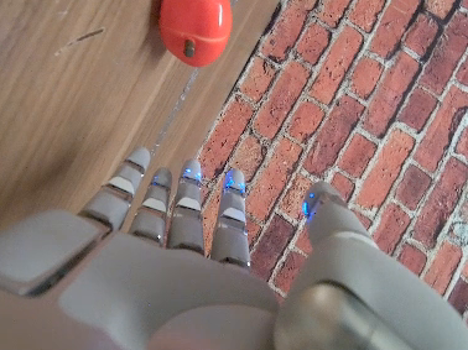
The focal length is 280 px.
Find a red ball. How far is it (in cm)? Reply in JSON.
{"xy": [195, 21], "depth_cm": 19.8}
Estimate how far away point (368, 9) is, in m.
0.63
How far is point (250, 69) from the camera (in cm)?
62.1
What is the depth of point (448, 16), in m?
0.62
